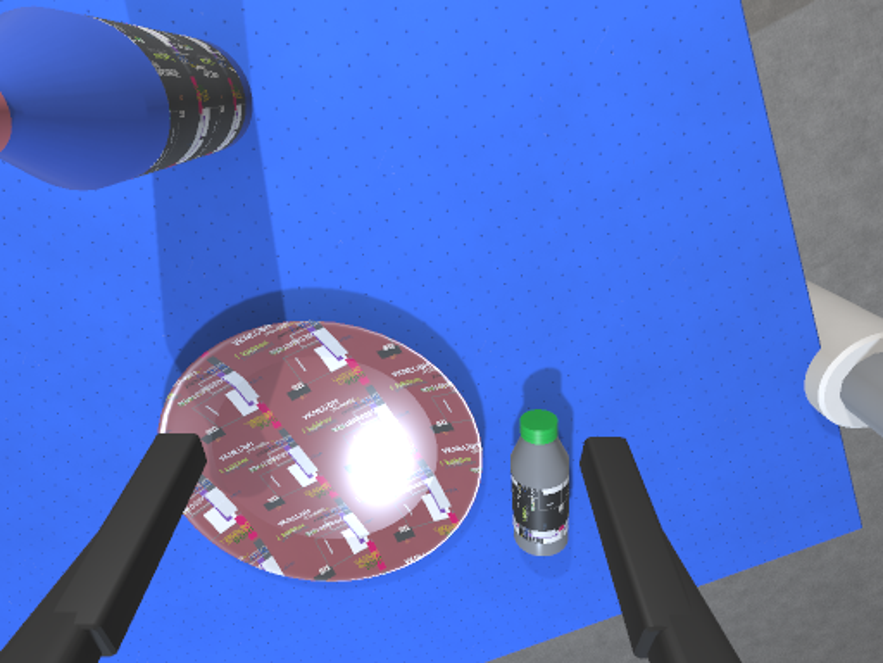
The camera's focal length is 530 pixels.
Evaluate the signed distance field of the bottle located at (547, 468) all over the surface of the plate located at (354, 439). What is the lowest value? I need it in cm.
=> 2.3 cm
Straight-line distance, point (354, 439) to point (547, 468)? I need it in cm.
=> 16.3 cm
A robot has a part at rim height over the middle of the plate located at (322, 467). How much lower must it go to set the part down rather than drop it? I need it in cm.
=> 1.6 cm
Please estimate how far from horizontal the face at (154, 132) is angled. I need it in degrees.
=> 89°
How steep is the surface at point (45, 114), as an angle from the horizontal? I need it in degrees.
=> 64°
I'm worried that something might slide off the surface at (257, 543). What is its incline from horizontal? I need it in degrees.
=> 23°
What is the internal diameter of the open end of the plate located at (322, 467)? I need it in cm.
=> 26.5 cm
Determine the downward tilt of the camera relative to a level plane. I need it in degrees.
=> 65°
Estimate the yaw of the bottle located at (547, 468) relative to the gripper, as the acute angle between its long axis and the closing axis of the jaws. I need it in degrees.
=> 84°
